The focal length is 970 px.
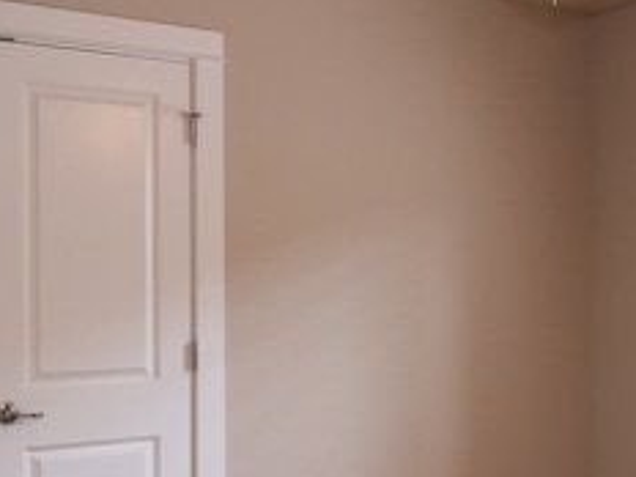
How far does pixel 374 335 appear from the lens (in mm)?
3734

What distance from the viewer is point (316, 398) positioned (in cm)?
363

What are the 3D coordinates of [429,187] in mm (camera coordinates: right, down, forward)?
(446, -201, 3850)

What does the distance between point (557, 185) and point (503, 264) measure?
1.47ft

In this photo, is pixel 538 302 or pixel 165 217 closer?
pixel 165 217

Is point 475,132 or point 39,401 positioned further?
point 475,132

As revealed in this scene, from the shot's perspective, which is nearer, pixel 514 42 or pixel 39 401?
pixel 39 401

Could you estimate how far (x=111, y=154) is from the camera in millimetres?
3379

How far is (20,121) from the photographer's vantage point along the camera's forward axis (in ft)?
10.8

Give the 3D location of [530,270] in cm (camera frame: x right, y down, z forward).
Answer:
(90, 13, 404)

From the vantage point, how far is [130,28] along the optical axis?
340 cm

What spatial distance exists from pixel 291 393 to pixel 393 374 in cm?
42

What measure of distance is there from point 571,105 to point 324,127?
3.87ft

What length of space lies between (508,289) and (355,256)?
0.72 meters

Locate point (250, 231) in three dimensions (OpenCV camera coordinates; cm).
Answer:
(-22, -2, 354)

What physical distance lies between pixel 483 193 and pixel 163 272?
1.33 meters

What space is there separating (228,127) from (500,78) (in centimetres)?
118

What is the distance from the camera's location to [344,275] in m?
3.69

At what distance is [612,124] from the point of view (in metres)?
4.06

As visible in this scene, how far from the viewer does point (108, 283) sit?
336cm

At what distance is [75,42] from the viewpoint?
3337mm
